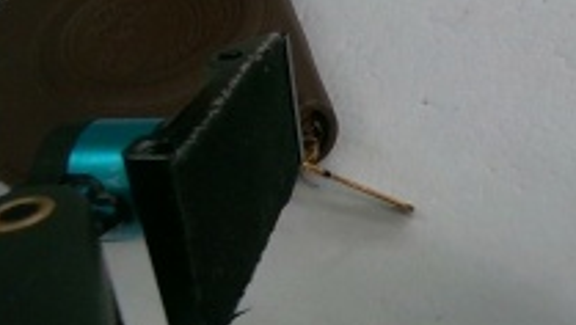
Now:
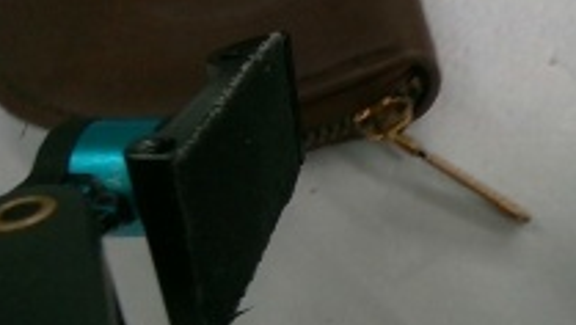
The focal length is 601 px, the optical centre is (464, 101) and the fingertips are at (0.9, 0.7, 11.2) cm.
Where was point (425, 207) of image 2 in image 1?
[338, 217]
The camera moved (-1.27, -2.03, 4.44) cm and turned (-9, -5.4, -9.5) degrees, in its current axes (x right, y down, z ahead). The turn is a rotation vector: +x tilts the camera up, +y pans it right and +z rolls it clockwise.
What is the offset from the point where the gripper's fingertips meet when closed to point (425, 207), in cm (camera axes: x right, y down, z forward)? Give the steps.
Match in image 1: (338, 217)
Lens distortion: small
Corrected for the turn = (338, 217) rotated by (9, 5.4, 9.5) degrees = (388, 104)
Disparity in y = 104 - 207 = -103 px
Pixels from centre = 104 - 101 = 3 px
Depth = (focal length × move down - pixels from centre × move ahead) / disparity = (601 × (-2.03) - 3 × 4.44) / (-103) = (-1220.03 - 13.32) / (-103) = -1233.35 / (-103) = 12.0 cm
Right of the camera = (x - centre x) × depth / focal length = (425 - 464) × 12.0 / 601 = -0.8 cm
Down from the camera = (y - centre y) × depth / focal length = (207 - 101) × 12.0 / 601 = 2.1 cm
From the fingertips = (right, down, depth) - fingertips = (-0.8, 2.1, 12.0) - (0.9, 0.7, 11.2) = (-1.7, 1.4, 0.8) cm
Between the fingers? maybe
